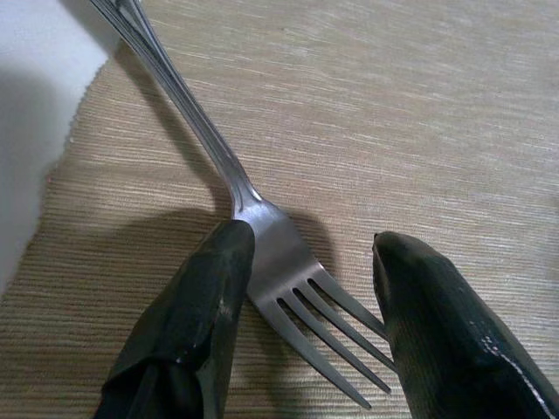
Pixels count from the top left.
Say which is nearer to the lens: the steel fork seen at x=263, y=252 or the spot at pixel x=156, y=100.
The steel fork seen at x=263, y=252, I think.
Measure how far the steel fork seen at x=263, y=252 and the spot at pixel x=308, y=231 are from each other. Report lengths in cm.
roughly 2.0 cm
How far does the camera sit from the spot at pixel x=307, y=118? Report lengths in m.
The camera is 0.151 m from the spot at pixel x=307, y=118.
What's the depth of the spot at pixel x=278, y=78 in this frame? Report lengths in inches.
Roughly 6.3 in.
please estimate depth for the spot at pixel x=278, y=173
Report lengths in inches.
Its depth is about 5.2 in.
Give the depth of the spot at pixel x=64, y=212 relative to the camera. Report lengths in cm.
Around 10.8 cm.
